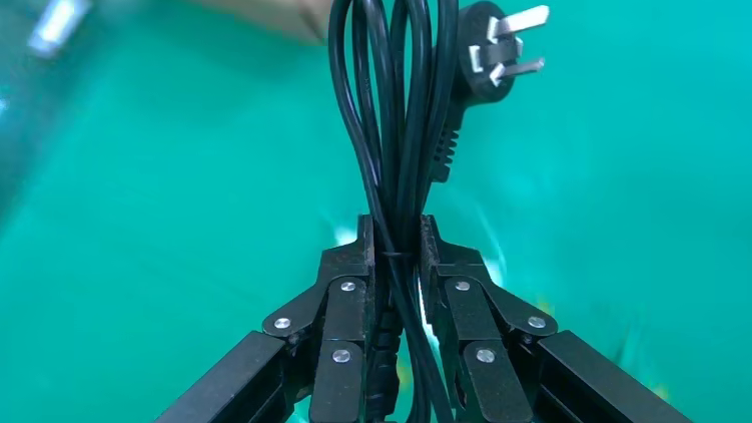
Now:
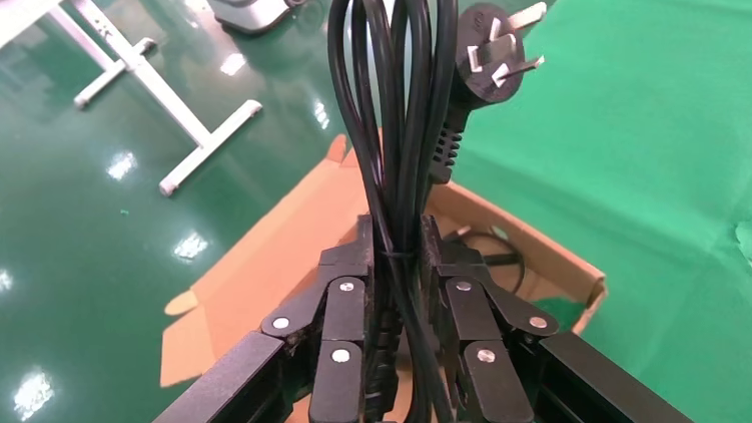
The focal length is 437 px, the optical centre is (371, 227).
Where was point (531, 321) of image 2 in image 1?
on the gripper
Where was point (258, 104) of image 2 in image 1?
out of view
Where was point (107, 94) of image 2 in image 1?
out of view
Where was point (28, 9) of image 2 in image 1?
out of view
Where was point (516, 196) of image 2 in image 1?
out of view
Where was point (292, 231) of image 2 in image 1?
out of view
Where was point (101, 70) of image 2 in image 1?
out of view
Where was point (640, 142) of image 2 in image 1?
out of view
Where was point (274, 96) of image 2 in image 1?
out of view
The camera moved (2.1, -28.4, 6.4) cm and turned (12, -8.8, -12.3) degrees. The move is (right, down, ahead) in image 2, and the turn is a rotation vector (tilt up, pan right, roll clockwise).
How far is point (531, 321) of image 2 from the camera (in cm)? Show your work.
Match in image 1: it moves with the camera, so can't triangulate
Estimated depth ≈ 10.8 cm
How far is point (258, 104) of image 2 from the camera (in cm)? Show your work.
Match in image 1: out of view, so can't triangulate
Estimated depth ≈ 170.0 cm
